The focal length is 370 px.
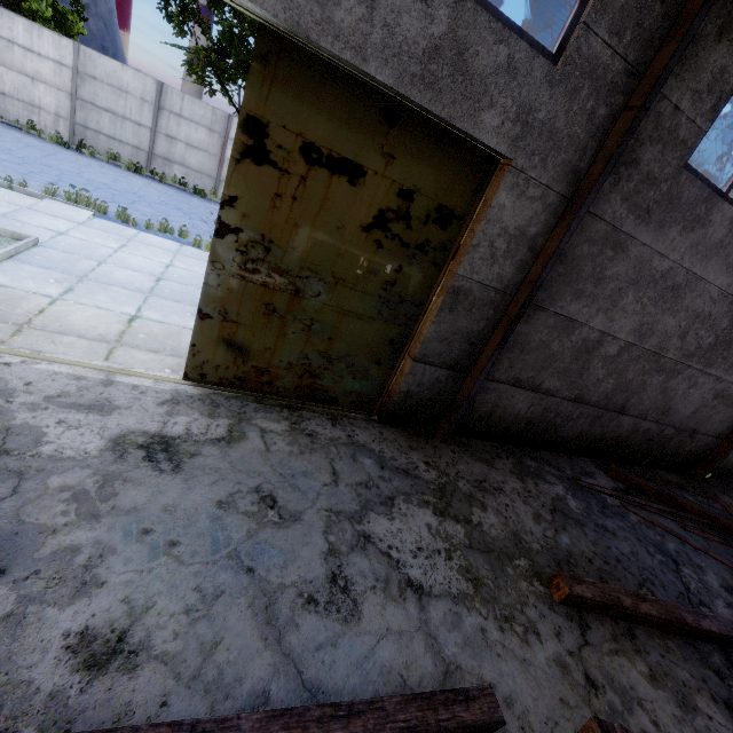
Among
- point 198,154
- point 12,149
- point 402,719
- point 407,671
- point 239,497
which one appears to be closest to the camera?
point 402,719

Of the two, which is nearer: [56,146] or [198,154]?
[56,146]

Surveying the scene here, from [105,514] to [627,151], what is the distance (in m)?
6.73

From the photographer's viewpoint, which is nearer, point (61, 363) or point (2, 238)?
point (61, 363)

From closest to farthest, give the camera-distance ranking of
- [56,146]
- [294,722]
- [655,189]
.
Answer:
[294,722], [655,189], [56,146]

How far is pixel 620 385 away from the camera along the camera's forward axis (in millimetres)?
6824

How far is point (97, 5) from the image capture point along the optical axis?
67375mm

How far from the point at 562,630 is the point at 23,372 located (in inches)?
243

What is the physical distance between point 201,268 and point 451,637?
8.85 m

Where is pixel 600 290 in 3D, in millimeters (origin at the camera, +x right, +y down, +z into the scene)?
(3537, -1150, 5535)

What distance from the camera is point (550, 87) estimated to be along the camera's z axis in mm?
3922

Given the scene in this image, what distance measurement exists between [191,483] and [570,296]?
218 inches

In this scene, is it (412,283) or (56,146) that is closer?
(412,283)

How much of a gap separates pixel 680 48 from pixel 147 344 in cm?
731

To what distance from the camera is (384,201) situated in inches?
168

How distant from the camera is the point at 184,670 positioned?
2311mm

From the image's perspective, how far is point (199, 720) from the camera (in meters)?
1.96

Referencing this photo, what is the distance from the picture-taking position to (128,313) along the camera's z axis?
19.3ft

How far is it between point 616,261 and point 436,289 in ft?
9.05

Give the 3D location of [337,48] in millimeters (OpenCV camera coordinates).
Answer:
(-263, -2861, 3299)

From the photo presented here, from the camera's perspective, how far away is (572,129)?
13.8 ft

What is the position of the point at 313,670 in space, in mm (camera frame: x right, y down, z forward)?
(-374, 2137, 2576)

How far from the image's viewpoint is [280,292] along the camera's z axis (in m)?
4.50
